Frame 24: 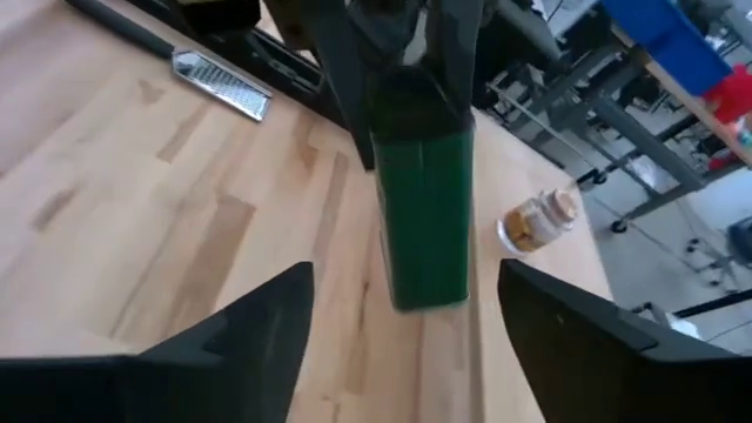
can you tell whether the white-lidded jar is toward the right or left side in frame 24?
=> Right.
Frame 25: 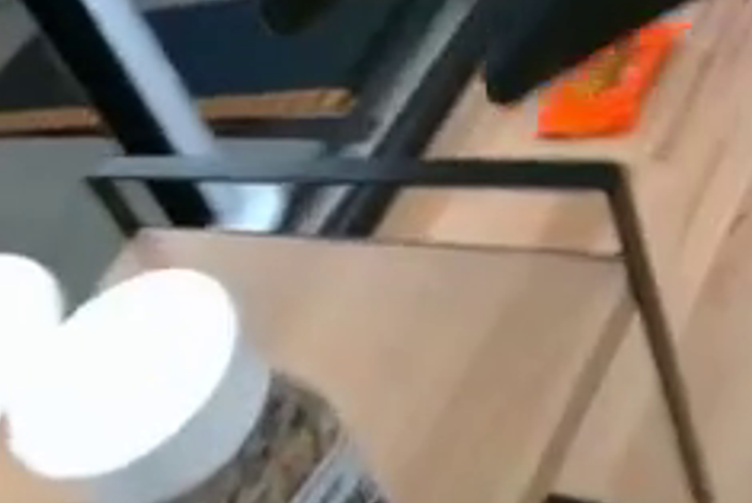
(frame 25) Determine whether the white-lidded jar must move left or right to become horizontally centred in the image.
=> Right.
